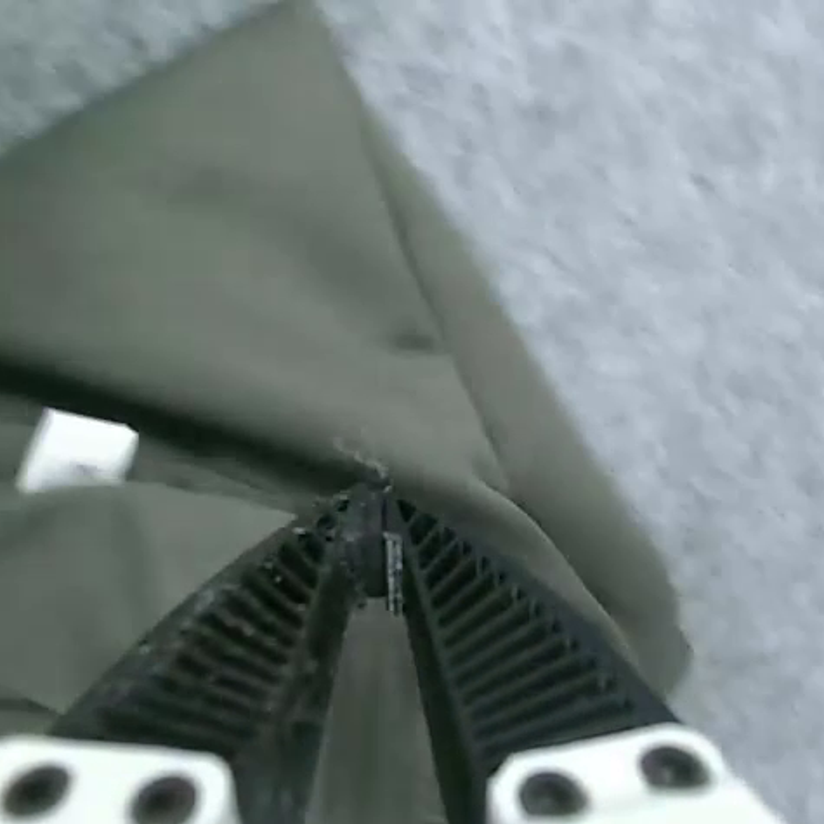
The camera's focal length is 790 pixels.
> i need the depth for the small white tag at (77, 451)
Answer in inches. Return JSON.
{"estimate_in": 6}
> is the small white tag at (77, 451) thinner than 1 inch across
Return JSON.
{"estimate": true}
